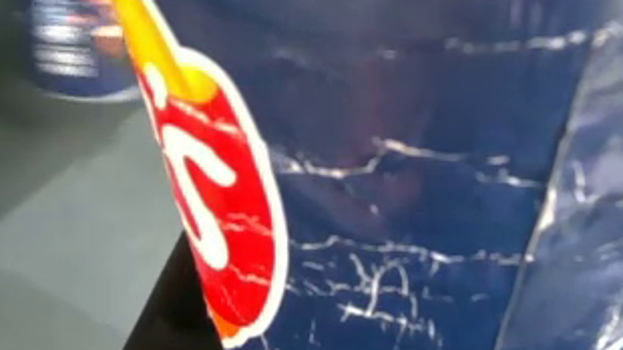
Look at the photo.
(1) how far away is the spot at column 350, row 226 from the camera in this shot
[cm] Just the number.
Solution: 5.2
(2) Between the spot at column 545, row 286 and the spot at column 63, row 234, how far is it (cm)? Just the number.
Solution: 30.6
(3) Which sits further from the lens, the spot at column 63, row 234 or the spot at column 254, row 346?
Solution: spot at column 63, row 234
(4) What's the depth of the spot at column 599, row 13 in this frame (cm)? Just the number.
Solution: 3.9
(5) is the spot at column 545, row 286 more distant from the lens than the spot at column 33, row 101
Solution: No.
